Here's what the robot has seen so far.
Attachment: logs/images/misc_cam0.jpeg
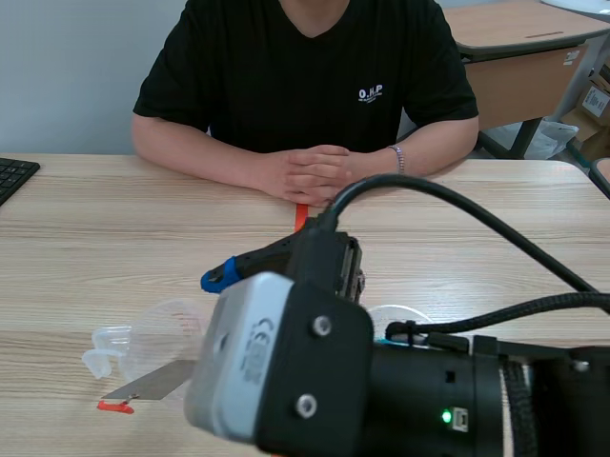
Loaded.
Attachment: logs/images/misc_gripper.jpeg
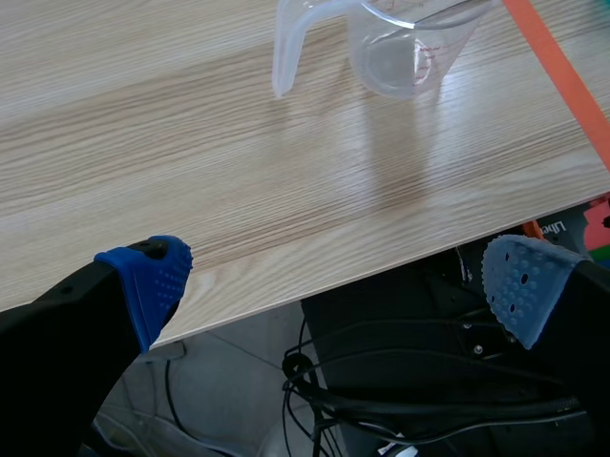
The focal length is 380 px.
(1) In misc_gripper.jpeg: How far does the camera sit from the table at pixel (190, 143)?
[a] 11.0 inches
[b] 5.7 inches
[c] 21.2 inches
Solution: [a] 11.0 inches
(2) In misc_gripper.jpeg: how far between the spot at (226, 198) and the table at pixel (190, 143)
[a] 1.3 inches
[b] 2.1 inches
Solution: [b] 2.1 inches
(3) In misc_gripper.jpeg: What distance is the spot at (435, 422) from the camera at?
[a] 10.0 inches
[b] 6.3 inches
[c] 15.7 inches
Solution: [c] 15.7 inches
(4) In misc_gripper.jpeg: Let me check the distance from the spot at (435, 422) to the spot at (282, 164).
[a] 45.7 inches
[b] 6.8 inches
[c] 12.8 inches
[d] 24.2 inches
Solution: [c] 12.8 inches
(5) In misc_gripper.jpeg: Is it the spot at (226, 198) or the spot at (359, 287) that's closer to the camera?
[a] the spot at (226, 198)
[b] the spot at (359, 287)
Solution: [a] the spot at (226, 198)
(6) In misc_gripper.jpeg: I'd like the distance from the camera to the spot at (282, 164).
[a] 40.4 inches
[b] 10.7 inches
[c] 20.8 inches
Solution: [b] 10.7 inches
